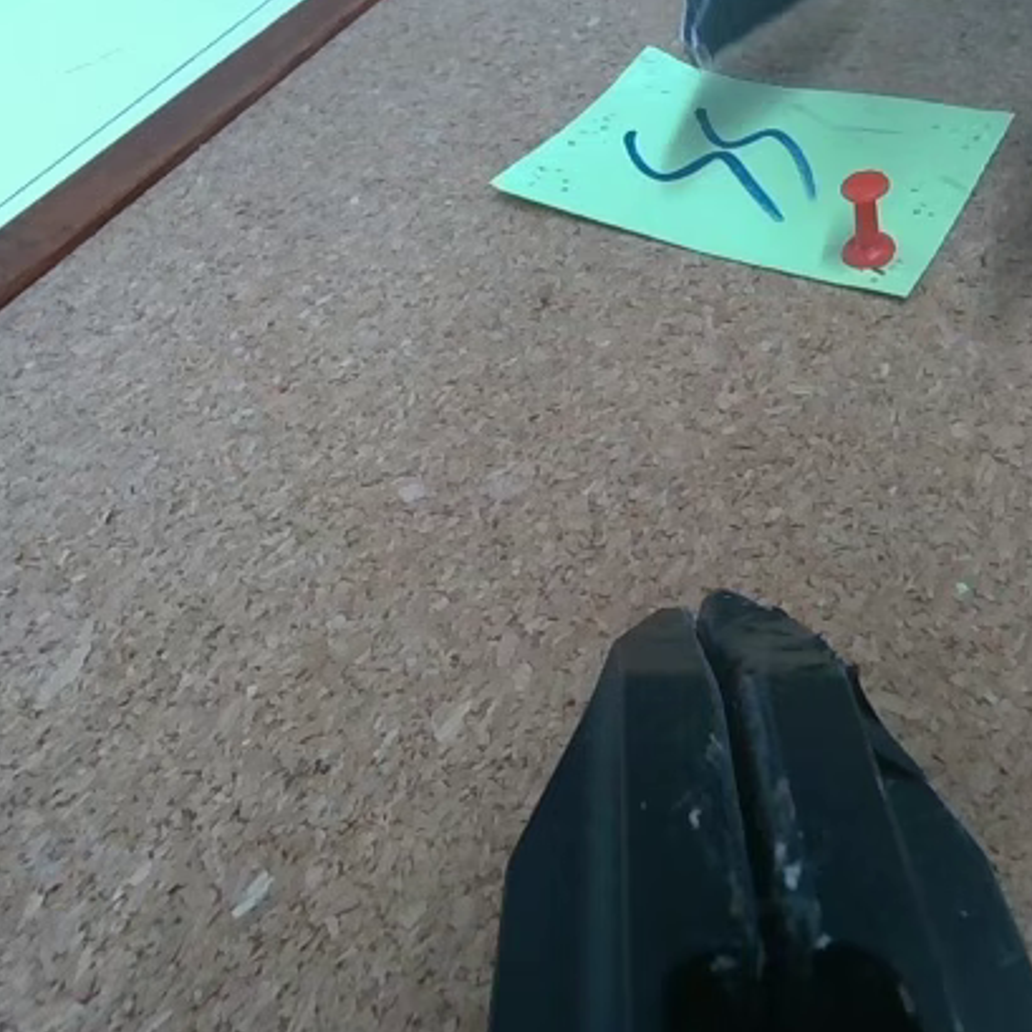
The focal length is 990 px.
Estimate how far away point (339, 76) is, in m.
0.216
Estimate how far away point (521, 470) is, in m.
0.128
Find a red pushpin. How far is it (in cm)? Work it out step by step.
Location: (869, 251)
Edges: (866, 170), (869, 268)
Apparent size = √((869 − 866)² + (268 − 170)²) = 98 px
Physical size ≈ 1.4 cm
Depth = focal length × physical size / apparent size = 990 × 1.4 / 98 = 14.1 cm
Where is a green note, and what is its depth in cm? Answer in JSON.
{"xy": [780, 213], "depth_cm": 15.8}
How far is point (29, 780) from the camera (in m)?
0.108
